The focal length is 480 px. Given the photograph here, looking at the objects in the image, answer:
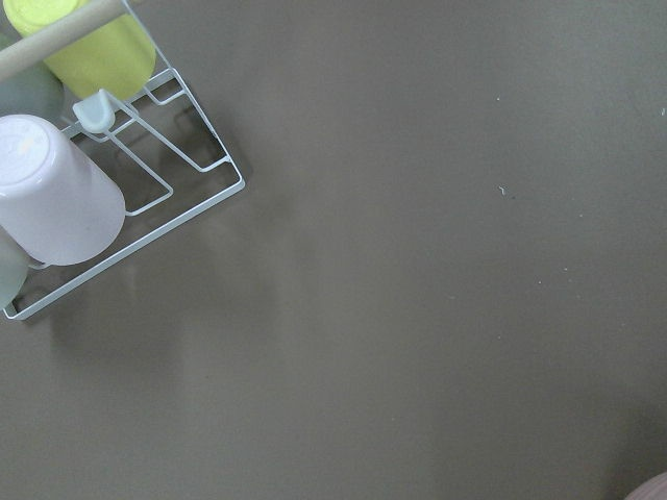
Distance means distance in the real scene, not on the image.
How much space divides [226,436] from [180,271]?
14.2 cm

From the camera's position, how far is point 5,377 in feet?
1.319

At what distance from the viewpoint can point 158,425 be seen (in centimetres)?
39.1

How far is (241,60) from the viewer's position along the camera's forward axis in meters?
0.451

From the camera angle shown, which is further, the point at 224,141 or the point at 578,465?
the point at 224,141

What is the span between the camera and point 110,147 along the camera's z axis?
435 millimetres

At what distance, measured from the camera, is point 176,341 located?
0.404m

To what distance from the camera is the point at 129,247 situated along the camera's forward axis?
0.408 meters

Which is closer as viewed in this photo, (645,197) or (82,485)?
(82,485)

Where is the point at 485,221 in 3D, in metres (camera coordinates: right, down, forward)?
(0.129, -0.027, 0.416)

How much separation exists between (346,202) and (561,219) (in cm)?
18.4

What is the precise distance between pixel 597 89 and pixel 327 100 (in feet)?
0.801

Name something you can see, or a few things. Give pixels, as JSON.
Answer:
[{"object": "cup rack", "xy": [95, 156]}]

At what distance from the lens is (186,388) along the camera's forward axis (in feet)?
1.300

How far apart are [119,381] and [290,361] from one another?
0.465ft

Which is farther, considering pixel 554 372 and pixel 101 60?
pixel 554 372

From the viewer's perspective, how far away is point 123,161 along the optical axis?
17.04 inches

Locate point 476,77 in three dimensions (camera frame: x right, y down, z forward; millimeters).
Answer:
(130, -160, 442)
